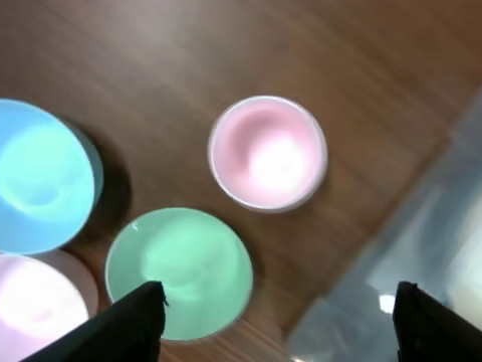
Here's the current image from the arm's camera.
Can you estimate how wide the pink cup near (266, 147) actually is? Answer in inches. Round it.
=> 3 in.
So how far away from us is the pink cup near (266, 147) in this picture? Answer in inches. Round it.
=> 12 in.
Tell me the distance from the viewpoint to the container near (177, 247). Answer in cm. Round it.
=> 31 cm.
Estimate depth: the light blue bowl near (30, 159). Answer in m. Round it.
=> 0.28 m.
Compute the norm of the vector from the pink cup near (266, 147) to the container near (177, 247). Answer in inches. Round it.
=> 5 in.
